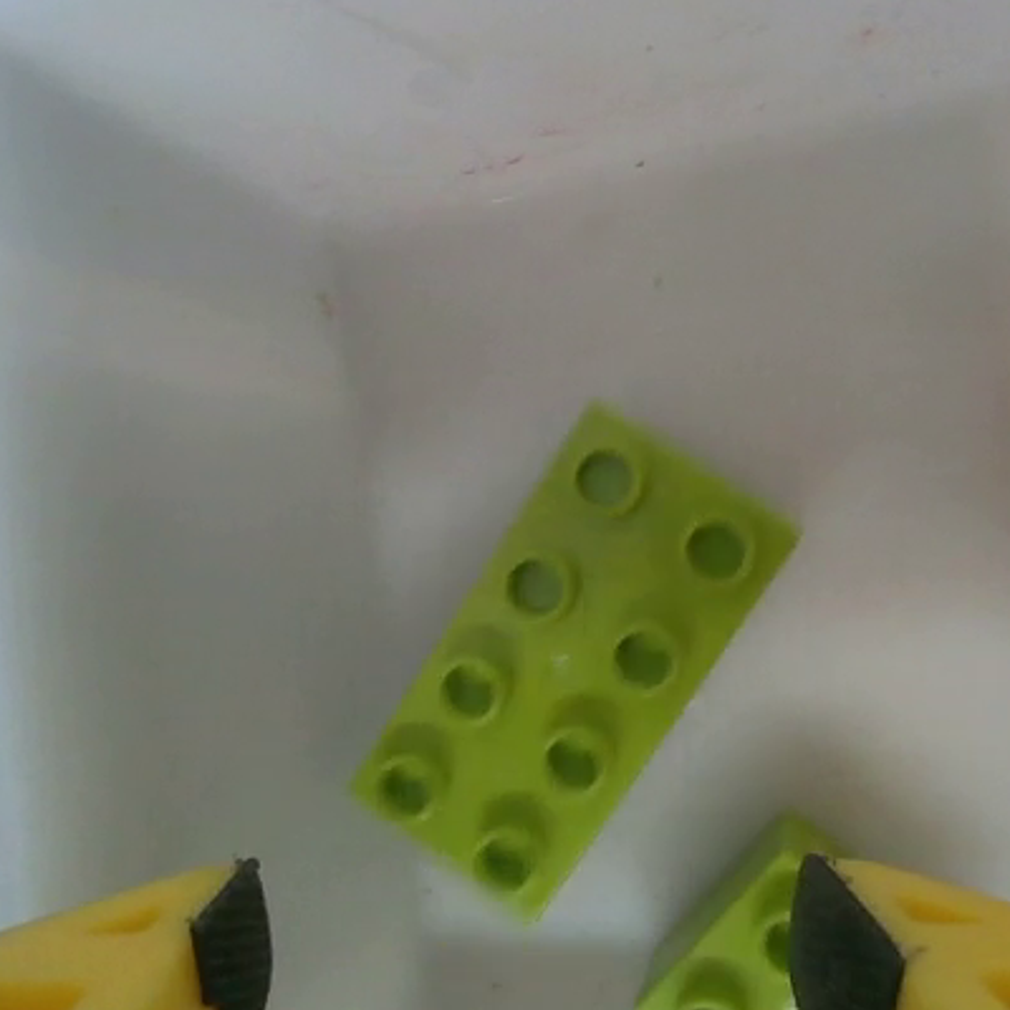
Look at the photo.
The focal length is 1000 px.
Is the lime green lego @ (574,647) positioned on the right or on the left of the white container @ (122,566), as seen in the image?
right
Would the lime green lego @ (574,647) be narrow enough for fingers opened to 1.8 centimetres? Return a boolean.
false
